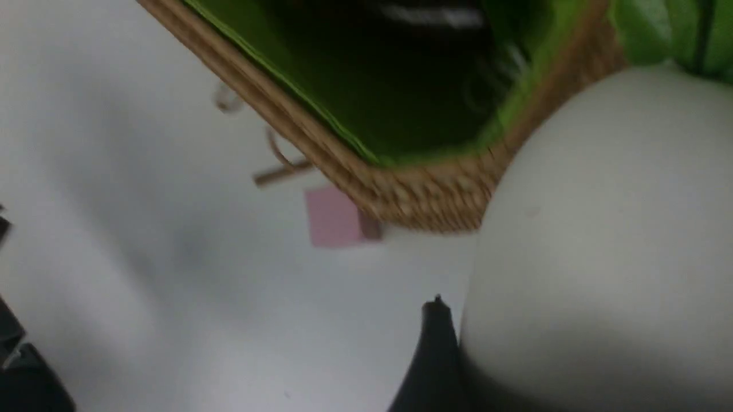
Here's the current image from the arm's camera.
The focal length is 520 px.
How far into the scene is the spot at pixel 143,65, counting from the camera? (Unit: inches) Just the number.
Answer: 17.3
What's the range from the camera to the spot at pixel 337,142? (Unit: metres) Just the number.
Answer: 0.230
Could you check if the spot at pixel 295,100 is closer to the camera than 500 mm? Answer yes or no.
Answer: yes
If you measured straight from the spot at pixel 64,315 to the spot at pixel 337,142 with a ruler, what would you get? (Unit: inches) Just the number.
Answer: 14.0
